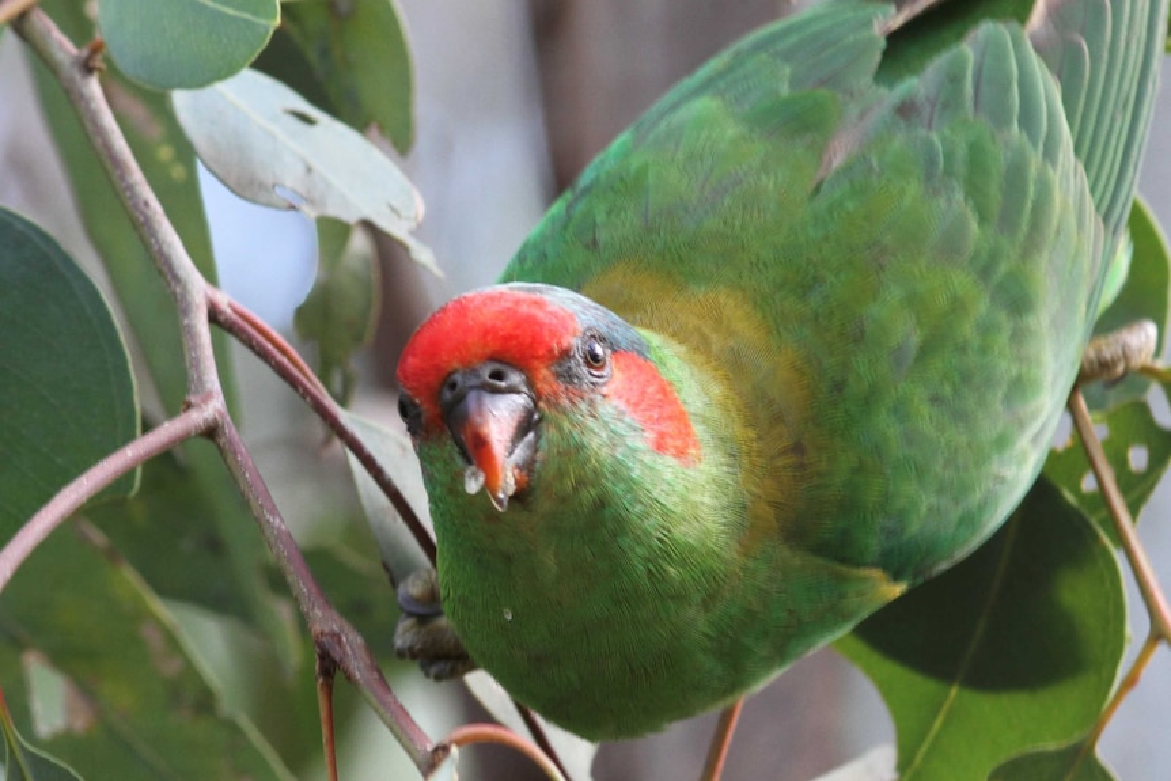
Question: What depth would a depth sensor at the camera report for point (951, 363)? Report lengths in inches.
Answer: 10.4 in

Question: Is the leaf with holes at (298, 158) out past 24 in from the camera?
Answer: no

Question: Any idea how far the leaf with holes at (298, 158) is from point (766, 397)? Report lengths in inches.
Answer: 2.6 in

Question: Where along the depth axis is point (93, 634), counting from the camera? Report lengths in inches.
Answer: 11.3 in

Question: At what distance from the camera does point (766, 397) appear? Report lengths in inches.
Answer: 10.0 in

